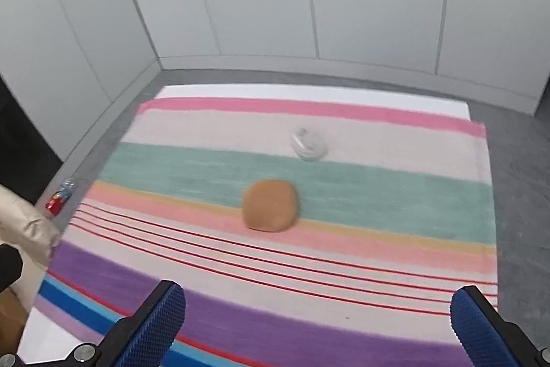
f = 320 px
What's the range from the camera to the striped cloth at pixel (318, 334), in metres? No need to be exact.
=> 0.28 metres
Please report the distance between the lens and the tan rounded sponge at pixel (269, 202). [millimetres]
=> 350 millimetres
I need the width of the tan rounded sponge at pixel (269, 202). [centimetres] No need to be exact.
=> 6 centimetres
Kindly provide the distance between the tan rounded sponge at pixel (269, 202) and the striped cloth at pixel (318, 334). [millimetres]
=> 151 millimetres
